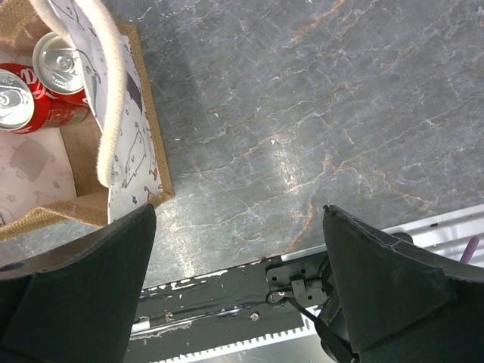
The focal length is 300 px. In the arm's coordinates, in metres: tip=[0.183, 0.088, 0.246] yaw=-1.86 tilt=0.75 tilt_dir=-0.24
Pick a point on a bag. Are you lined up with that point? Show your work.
Bag: at (130, 178)
Spot straight below the gripper: (249, 170)
Offset right in the picture ~ -0.109 m
Offset up in the picture ~ 0.003 m
Picture right, in the arm's axes = (cos(yaw), sin(yaw)) = (cos(-1.86), sin(-1.86)) = (-0.285, -0.958)
Picture up, in the arm's axes = (-sin(yaw), cos(yaw)) = (0.958, -0.285)
Move = offset right * picture right + offset up * picture up = -0.109 * (-0.285, -0.958) + 0.003 * (0.958, -0.285) = (0.034, 0.104) m
Goal = tip + move = (0.183, 0.088) + (0.034, 0.104) = (0.217, 0.192) m
Length of the move = sqrt(0.034**2 + 0.104**2) = 0.109 m
Lined up (within 0.02 m)? 0.109 >= 0.02, so no
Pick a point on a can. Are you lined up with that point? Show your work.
Can: at (29, 107)
Spot straight below the gripper: (249, 170)
Offset right in the picture ~ -0.198 m
Offset up in the picture ~ 0.068 m
Picture right, in the arm's axes = (cos(yaw), sin(yaw)) = (cos(-1.86), sin(-1.86)) = (-0.285, -0.958)
Picture up, in the arm's axes = (-sin(yaw), cos(yaw)) = (0.958, -0.285)
Move = offset right * picture right + offset up * picture up = -0.198 * (-0.285, -0.958) + 0.068 * (0.958, -0.285) = (0.122, 0.170) m
Goal = tip + move = (0.183, 0.088) + (0.122, 0.170) = (0.305, 0.258) m
Length of the move = sqrt(0.122**2 + 0.170**2) = 0.209 m
Lined up (within 0.02 m)? 0.209 >= 0.02, so no
